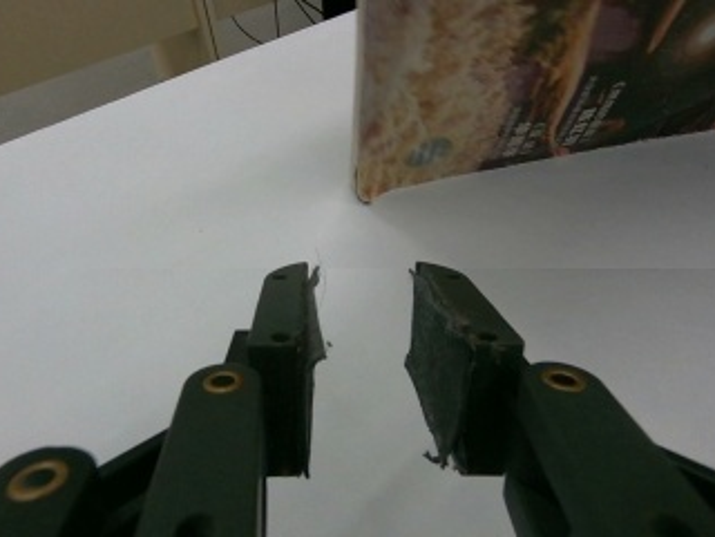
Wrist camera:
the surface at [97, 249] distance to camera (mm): 237
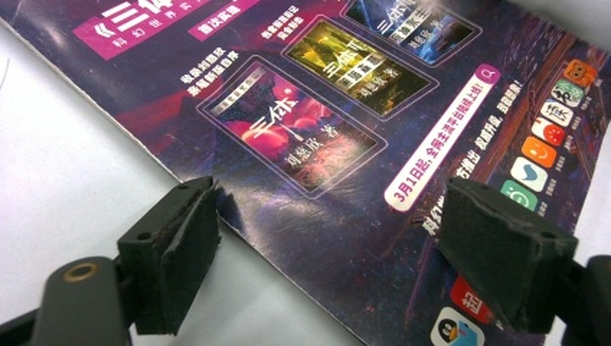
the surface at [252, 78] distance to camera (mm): 127
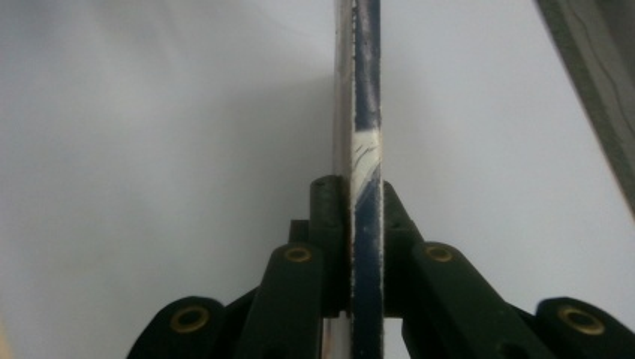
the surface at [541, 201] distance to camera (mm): 301
